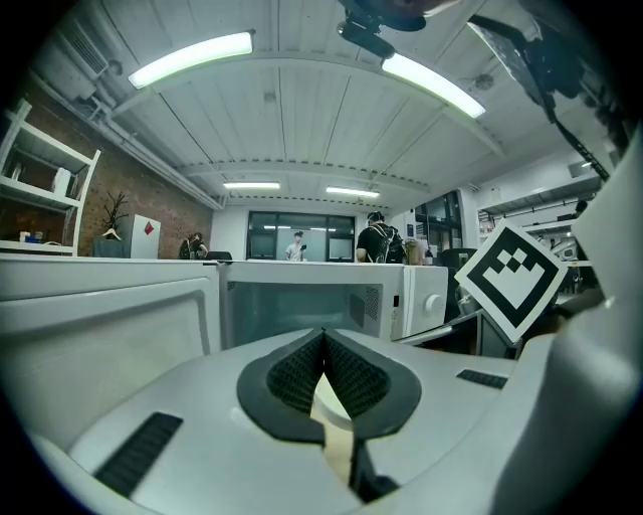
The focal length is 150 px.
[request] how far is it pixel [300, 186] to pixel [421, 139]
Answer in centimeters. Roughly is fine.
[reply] 293 cm
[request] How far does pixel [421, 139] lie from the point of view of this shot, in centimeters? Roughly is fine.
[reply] 181 cm
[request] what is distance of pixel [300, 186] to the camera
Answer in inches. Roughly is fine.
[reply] 150 in
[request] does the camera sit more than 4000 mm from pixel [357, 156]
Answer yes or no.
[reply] no
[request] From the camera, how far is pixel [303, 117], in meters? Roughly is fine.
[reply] 1.65 m
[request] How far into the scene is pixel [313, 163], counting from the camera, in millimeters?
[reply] 2751 mm
